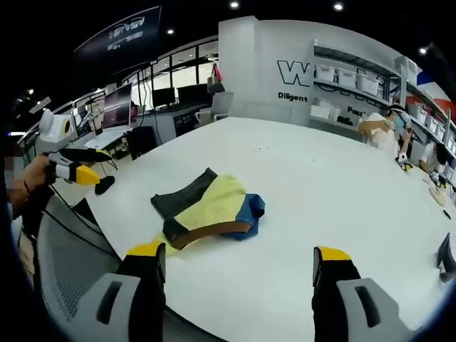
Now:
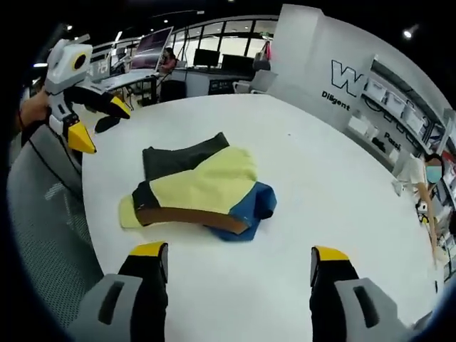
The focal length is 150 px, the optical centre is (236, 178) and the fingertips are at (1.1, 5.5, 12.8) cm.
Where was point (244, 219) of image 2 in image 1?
[246, 221]
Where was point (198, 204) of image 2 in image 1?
[214, 220]
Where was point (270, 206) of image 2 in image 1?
[261, 207]
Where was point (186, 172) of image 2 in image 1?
[197, 203]
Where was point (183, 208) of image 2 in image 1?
[205, 226]
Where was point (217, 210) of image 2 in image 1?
[228, 220]
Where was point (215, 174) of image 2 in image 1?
[217, 198]
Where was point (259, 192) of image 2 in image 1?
[250, 200]
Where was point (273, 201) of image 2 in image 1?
[262, 203]
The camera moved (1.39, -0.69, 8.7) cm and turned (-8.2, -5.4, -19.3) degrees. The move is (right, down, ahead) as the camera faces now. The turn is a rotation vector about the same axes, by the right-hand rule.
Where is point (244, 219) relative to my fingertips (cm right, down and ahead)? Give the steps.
Match in image 1: (246, 221)
Lens distortion: small
With the camera's turn undone = (246, 221) rotated by (8.2, 5.4, 19.3) degrees = (249, 202)
Parallax in y = 202 - 219 = -17 px
Pixels from centre = 202 - 178 = 24 px
Depth = (focal length * move down - pixels from centre * move ahead) / parallax = (150 * (-0.69) - 24 * 8.7) / (-17) = (-103.5 - 208.8) / (-17) = -312.3 / (-17) = 18.4 cm
Right of the camera: about 0.9 cm
Down from the camera: about 5.2 cm
Offset = (right, down, depth) - fingertips = (0.9, 5.2, 18.4) - (1.1, 5.5, 12.8) = (-0.2, -0.3, 5.6) cm
Between the fingers? no
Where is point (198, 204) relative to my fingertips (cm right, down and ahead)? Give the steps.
Match in image 1: (214, 220)
Lens distortion: small
With the camera's turn undone = (214, 220) rotated by (8.2, 5.4, 19.3) degrees = (220, 191)
Parallax in x = 220 - 198 = 22 px
Pixels from centre = 220 - 236 = -16 px
Depth = (focal length * move right - pixels from centre * move ahead) / parallax = (150 * 1.39 - (-16) * 8.7) / 22 = (208.5 - (-139.2)) / 22 = 347.7 / 22 = 15.8 cm
Right of the camera: about -4.2 cm
Down from the camera: about 2.8 cm
Offset = (right, down, depth) - fingertips = (-4.2, 2.8, 15.8) - (1.1, 5.5, 12.8) = (-5.3, -2.7, 3.0) cm
Between the fingers? no
